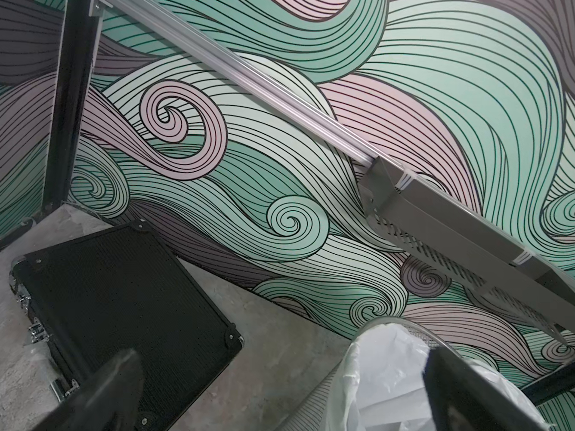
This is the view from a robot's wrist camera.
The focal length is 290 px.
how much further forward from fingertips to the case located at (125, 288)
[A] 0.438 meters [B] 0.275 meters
B

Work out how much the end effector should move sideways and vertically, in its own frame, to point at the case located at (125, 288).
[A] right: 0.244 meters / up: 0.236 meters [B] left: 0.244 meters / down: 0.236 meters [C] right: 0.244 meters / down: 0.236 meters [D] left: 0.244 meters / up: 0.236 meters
B

